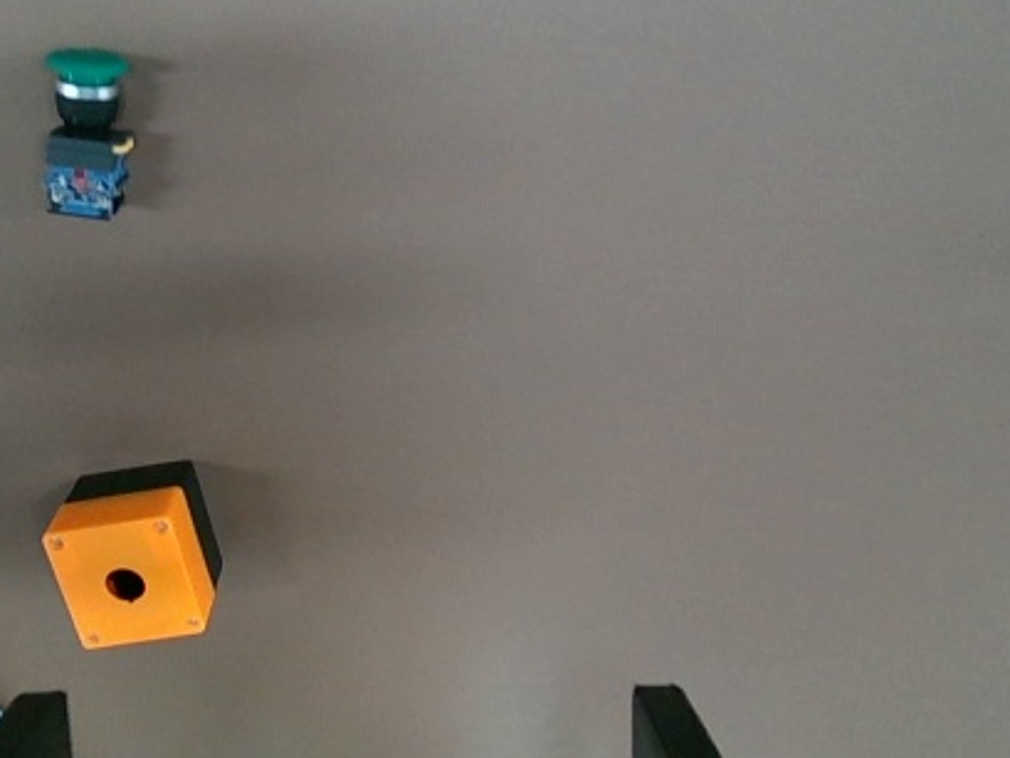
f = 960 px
Is the orange box's width bigger than 4.8 cm? yes
how far apart the orange box at 132,549 and the green button at 82,67 Close to 24.9 cm.
What's the camera depth reading for the orange box? 51.4 cm, roughly.
